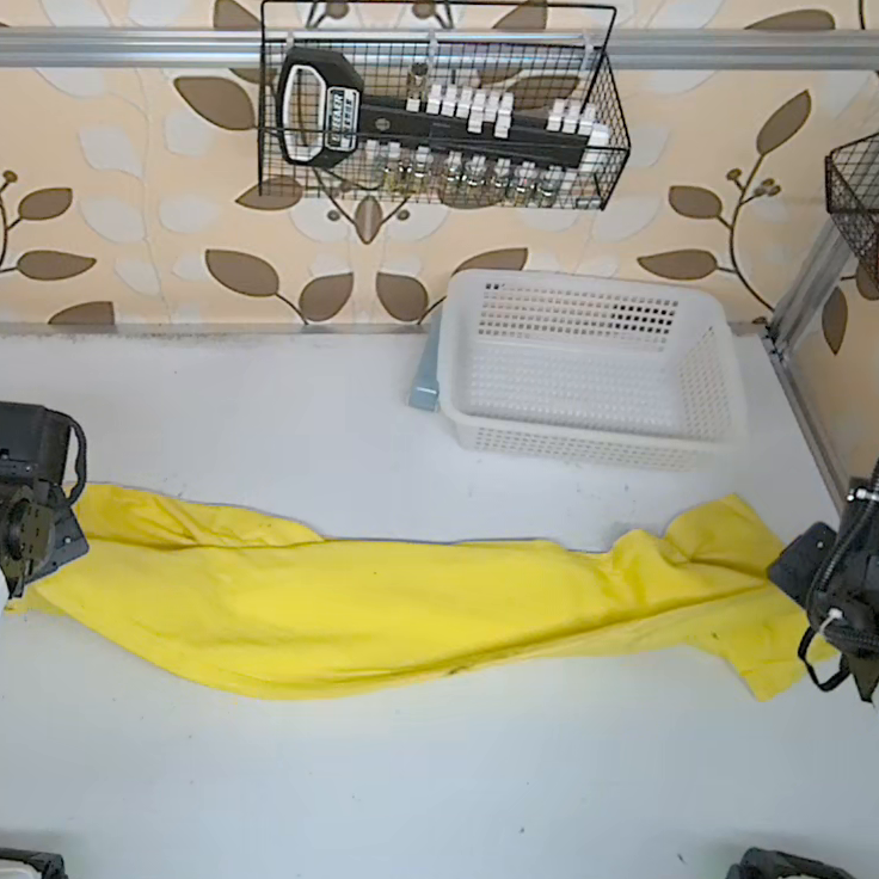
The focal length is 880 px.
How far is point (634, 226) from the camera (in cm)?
113.4
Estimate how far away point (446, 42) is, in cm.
91.3
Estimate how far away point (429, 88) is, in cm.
82.9
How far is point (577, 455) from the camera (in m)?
1.056
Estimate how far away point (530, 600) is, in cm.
92.7
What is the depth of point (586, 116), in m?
0.828
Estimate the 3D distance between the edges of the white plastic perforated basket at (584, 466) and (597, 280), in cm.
26.9
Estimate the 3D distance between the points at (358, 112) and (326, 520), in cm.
44.7
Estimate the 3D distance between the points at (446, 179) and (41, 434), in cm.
50.2
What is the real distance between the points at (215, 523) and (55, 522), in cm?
28.9
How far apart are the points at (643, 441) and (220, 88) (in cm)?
62.5
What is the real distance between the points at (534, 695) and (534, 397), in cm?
43.2
